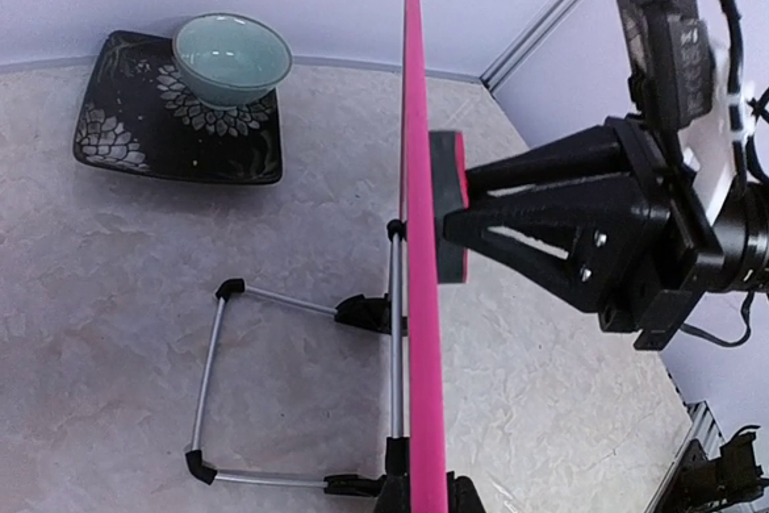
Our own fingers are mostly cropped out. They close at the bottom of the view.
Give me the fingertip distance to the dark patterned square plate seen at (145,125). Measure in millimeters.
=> 409 millimeters.
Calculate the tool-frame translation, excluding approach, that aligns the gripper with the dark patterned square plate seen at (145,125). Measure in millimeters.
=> Left: 252 millimeters / up: 43 millimeters.
